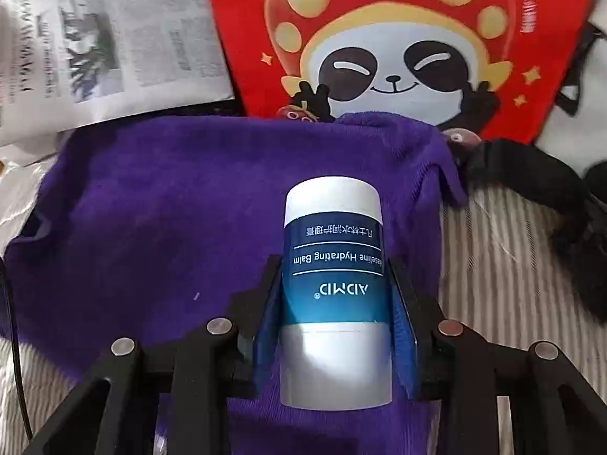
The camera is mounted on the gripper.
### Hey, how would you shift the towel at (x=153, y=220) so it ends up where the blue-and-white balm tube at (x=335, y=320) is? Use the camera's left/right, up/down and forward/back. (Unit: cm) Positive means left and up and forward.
[-13.9, -0.9, -13.6]

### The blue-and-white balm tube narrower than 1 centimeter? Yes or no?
No

